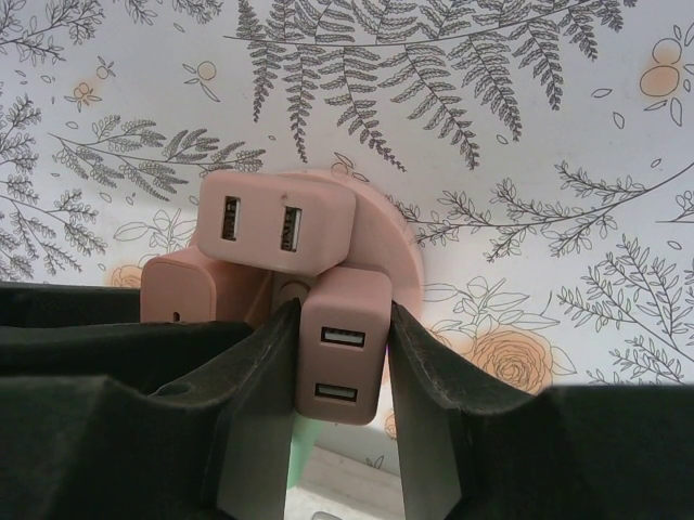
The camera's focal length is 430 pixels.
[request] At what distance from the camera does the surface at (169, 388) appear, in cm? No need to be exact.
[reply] 7 cm.
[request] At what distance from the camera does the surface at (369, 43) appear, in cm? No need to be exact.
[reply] 17 cm.
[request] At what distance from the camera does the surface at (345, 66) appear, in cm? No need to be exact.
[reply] 18 cm.
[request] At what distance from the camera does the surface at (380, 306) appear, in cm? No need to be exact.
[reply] 12 cm.
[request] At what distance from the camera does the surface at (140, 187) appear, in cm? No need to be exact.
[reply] 21 cm.
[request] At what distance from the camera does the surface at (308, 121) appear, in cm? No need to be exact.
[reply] 18 cm.
